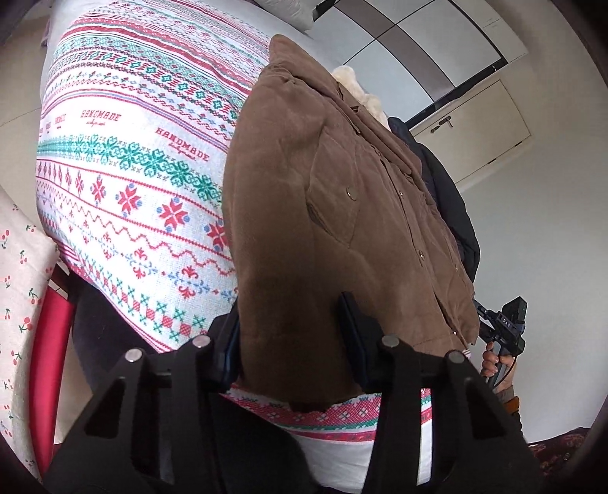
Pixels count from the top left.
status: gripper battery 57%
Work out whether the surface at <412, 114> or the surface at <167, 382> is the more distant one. the surface at <412, 114>
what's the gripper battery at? 57%
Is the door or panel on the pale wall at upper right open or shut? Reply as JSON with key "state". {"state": "shut"}
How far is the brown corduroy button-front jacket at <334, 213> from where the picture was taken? 16.9 cm
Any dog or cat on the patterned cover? No, no animals there.
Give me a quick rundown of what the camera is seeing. Fisheye view of a bedroom-like space, with a brown jacket lying on a white bedspread printed with red, green and blue patterns. Black gripper fingers are in the foreground at the jacket's near end. At the right, a hand is holding another black device, with pale walls and cabinets behind.
